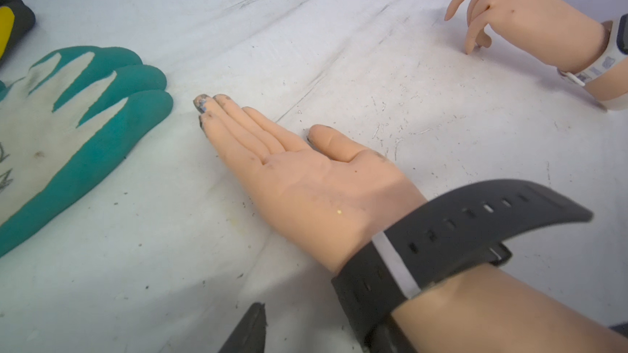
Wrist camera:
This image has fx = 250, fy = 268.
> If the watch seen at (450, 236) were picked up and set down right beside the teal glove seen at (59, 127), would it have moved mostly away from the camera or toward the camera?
Away from the camera.
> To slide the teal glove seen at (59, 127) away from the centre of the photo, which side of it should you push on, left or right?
Right.
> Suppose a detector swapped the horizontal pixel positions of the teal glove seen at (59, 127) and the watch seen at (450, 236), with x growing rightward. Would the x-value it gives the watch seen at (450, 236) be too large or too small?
Too small.
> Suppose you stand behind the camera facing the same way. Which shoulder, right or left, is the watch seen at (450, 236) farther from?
Left.
